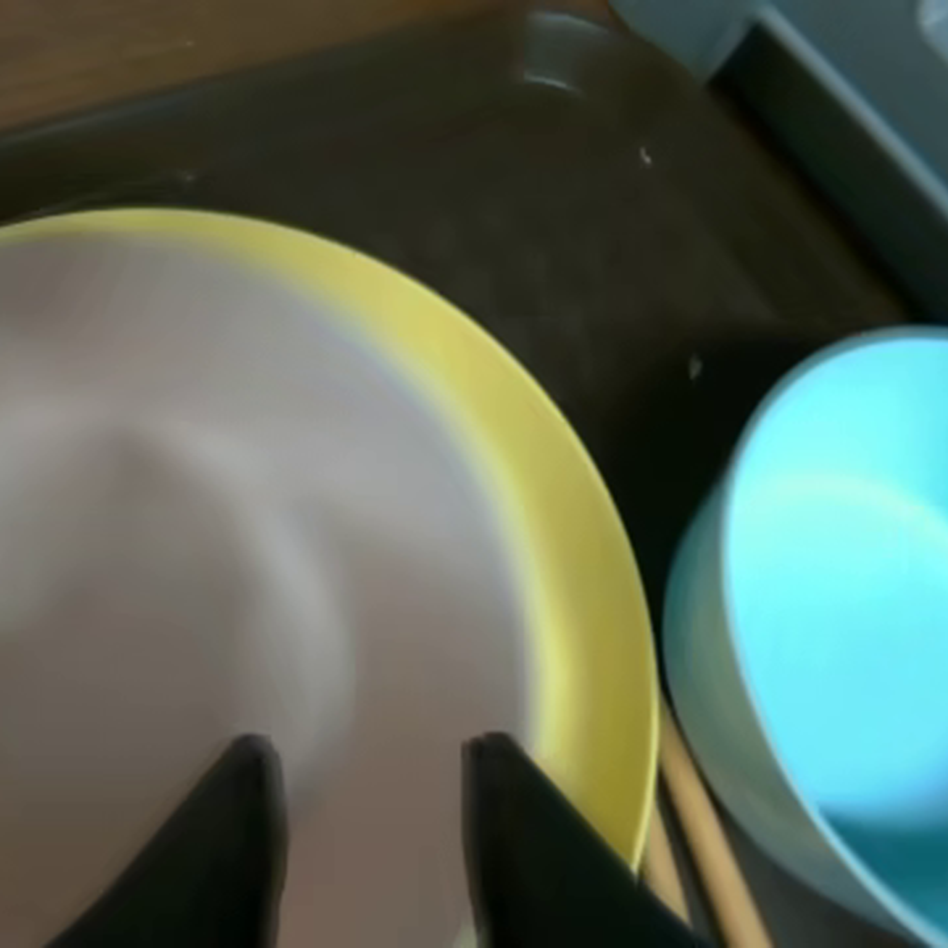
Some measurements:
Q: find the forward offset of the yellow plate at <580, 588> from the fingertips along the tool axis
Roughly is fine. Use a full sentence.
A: Counting only the direction the gripper points, the yellow plate at <580, 588> is ahead of the jaw tips by 8 cm.
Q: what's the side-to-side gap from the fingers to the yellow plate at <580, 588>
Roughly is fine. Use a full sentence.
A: The lateral offset of the yellow plate at <580, 588> from the gripper fingertips is 5 cm right.
